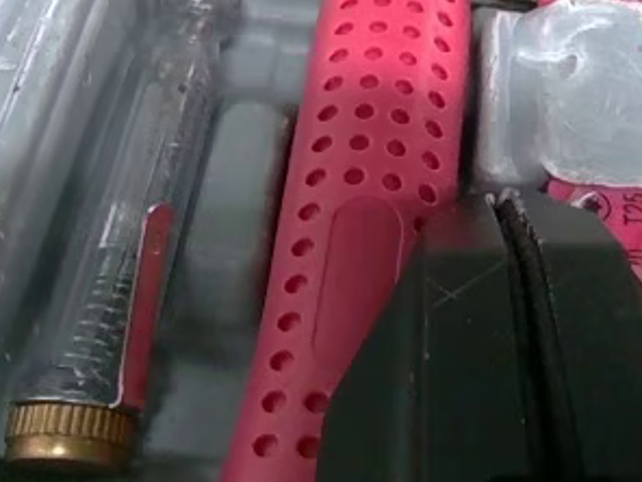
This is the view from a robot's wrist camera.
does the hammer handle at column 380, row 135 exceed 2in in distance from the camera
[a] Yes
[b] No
[a]
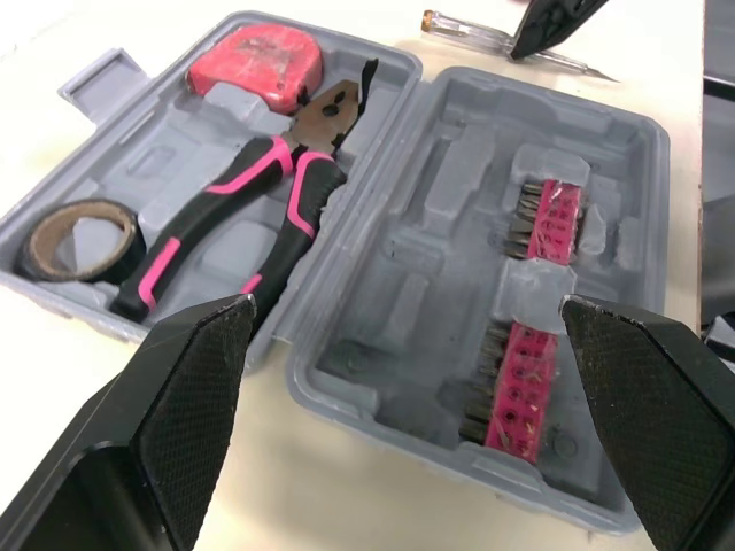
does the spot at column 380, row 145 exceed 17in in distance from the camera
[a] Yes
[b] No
[b]
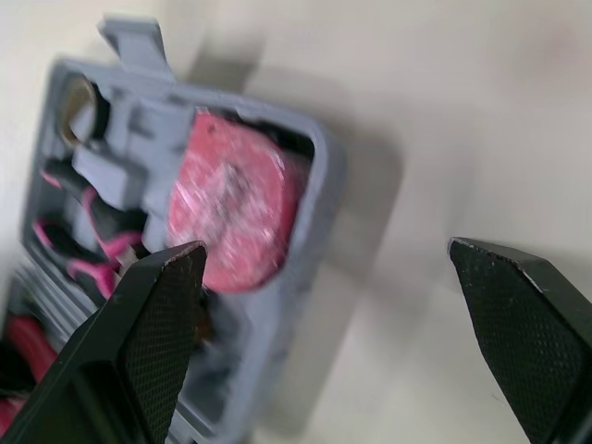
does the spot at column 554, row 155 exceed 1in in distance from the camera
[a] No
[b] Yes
[b]
